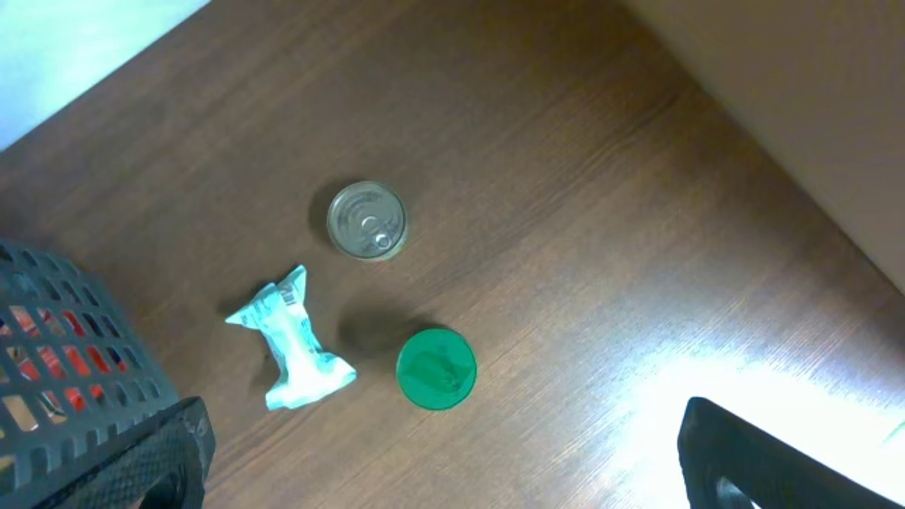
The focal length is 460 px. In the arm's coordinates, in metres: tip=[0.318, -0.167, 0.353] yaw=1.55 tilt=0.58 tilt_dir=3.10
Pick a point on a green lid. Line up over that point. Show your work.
Green lid: at (439, 365)
Where the gripper would land: (444, 349)
Error right in the picture ≈ -0.004 m
Error up in the picture ≈ -0.013 m
Picture right, in the arm's axes = (cos(yaw), sin(yaw)) = (cos(1.55), sin(1.55)) = (0.021, 1.000)
Picture up, in the arm's axes = (-sin(yaw), cos(yaw)) = (-1.000, 0.021)
Move = error right × picture right + error up × picture up = -0.004 × (0.021, 1.000) + (-0.013) × (-1.000, 0.021) = (0.013, -0.004) m
Goal = tip + move = (0.318, -0.167) + (0.013, -0.004) = (0.331, -0.171) m
Distance to move = √(0.013² + (-0.004)²) = 0.014 m
Lined up to begin with (within 0.02 m)? 0.014 < 0.02, so yes
